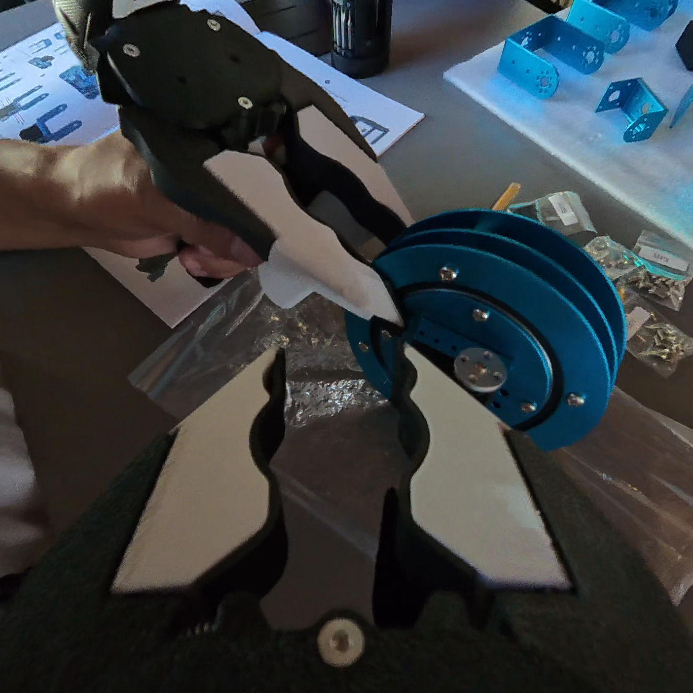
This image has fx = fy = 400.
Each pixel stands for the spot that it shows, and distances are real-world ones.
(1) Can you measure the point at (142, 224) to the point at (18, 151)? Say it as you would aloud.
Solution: ten centimetres
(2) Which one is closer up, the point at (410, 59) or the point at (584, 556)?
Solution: the point at (584, 556)
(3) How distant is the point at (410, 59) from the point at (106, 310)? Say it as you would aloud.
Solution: thirty-six centimetres
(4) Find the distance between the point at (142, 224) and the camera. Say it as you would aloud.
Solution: twenty-two centimetres
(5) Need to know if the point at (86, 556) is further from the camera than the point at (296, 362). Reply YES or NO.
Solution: NO
